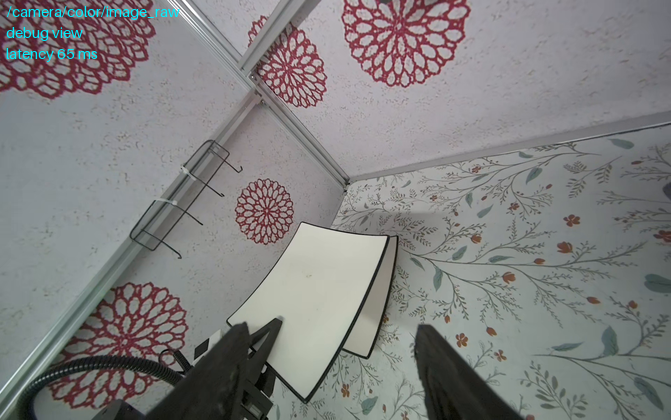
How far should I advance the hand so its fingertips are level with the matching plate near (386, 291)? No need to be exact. 25 cm.
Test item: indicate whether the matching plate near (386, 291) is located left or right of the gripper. Right.
